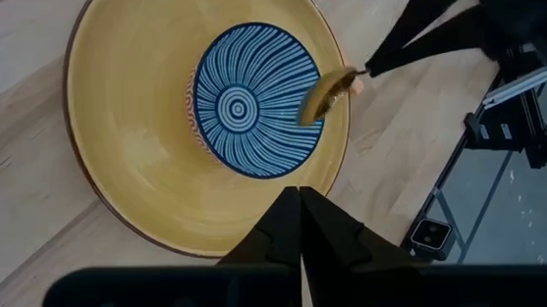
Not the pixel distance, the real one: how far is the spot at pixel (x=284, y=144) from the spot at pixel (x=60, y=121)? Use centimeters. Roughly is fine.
17 centimeters
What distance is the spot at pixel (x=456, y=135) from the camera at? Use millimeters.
557 millimeters
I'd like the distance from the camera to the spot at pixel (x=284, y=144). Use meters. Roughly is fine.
0.28 meters
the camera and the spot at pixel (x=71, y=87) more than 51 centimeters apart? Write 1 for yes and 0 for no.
0
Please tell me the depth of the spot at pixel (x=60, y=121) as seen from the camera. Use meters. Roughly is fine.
0.22 meters
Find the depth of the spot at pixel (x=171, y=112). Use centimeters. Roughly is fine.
26 centimeters
